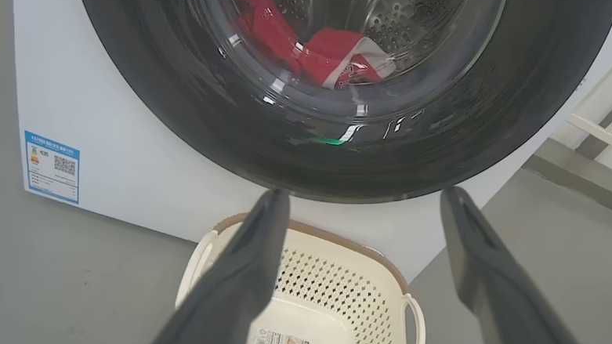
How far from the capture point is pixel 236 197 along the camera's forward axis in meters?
0.592

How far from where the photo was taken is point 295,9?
478 mm

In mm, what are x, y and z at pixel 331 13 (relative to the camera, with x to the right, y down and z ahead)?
(33, -203, 488)

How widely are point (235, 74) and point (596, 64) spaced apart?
411 mm

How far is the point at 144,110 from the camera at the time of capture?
530mm

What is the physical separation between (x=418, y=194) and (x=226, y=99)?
264 mm

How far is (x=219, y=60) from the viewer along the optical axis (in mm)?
453

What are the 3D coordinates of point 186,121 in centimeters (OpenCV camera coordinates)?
(-14.5, -6.2, 49.6)

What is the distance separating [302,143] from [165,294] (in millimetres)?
298

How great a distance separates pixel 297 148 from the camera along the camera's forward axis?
1.578 feet

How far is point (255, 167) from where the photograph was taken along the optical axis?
0.508 m

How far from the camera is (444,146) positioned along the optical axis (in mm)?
429

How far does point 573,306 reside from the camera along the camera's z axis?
893mm

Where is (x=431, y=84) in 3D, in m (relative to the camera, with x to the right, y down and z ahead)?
(0.147, -0.103, 0.434)

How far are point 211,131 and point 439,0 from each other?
314mm

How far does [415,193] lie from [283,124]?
0.186 m

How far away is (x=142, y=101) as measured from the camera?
20.35 inches

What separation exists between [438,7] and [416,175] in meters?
0.198
